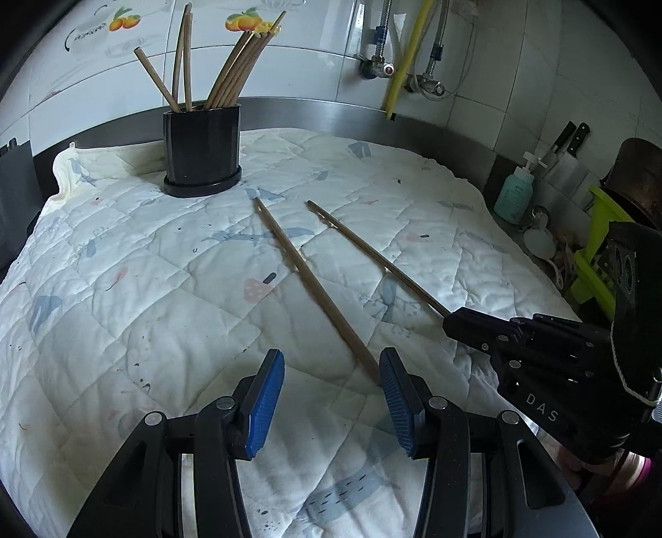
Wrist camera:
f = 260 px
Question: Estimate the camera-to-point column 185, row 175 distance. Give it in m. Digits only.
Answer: 0.254

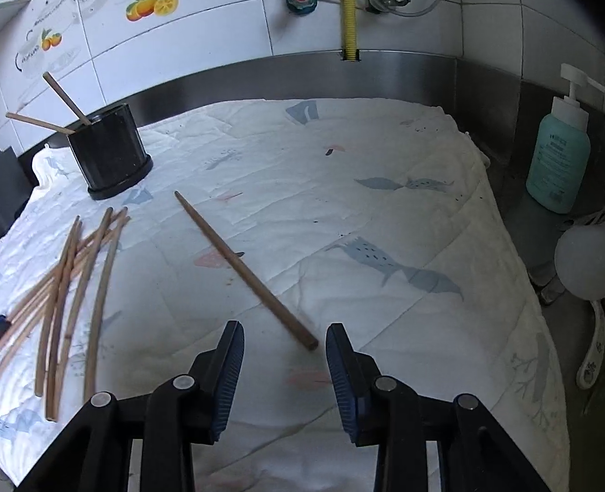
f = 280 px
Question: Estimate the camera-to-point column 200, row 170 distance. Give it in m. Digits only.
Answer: 0.327

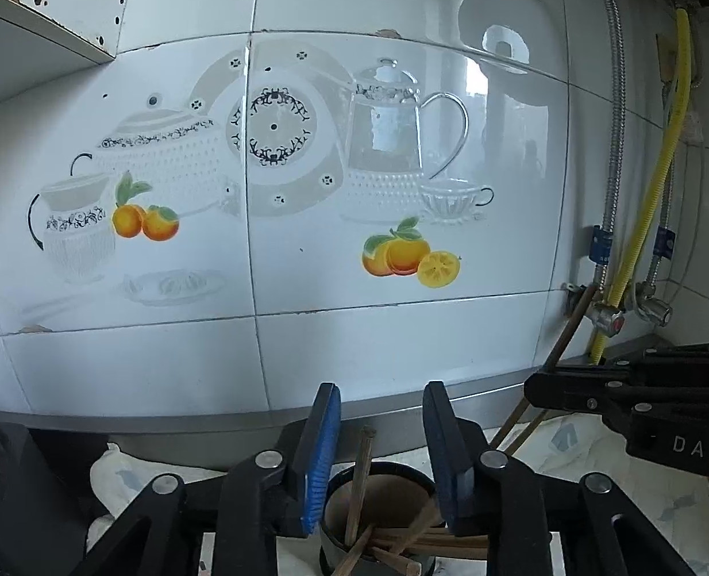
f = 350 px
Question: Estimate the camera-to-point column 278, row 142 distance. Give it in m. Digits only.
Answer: 0.267

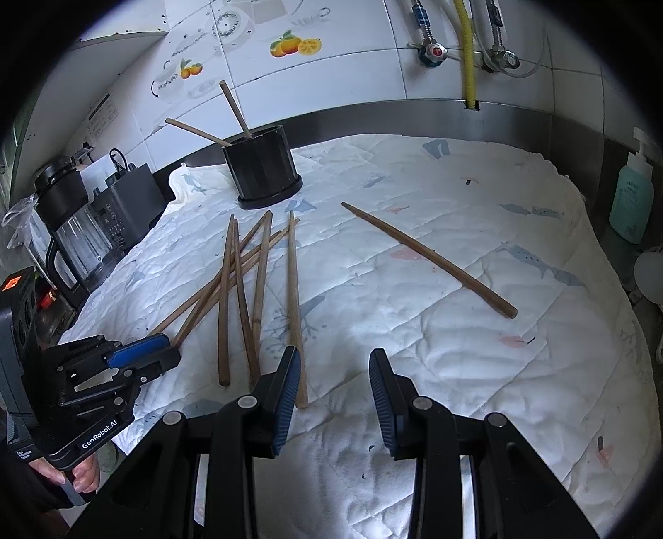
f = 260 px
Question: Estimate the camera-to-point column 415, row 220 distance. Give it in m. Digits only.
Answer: 0.252

